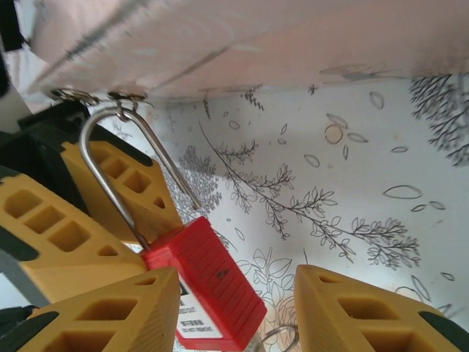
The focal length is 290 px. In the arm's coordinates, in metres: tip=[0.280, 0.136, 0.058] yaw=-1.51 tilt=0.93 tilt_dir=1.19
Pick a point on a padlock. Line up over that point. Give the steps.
Padlock: at (222, 311)
Spot straight below the gripper: (318, 249)
Error right in the picture ≈ -0.007 m
Error up in the picture ≈ -0.013 m
Picture right, in the arm's axes = (cos(yaw), sin(yaw)) = (cos(-1.51), sin(-1.51)) = (0.061, -0.998)
Picture up, in the arm's axes = (-sin(yaw), cos(yaw)) = (0.998, 0.061)
Move = error right × picture right + error up × picture up = -0.007 × (0.061, -0.998) + (-0.013) × (0.998, 0.061) = (-0.013, 0.006) m
Target = tip + move = (0.280, 0.136) + (-0.013, 0.006) = (0.267, 0.142) m
Distance to move = √((-0.013)² + 0.006²) = 0.014 m
Lined up before moving (within 0.02 m)? 0.014 < 0.02, so yes
